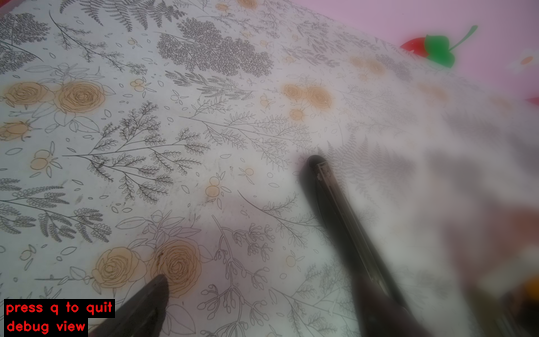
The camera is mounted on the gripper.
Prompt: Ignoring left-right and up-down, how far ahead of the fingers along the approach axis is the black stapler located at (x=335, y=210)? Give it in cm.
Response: Approximately 8.0 cm

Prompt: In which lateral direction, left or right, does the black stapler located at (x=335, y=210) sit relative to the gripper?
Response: Right

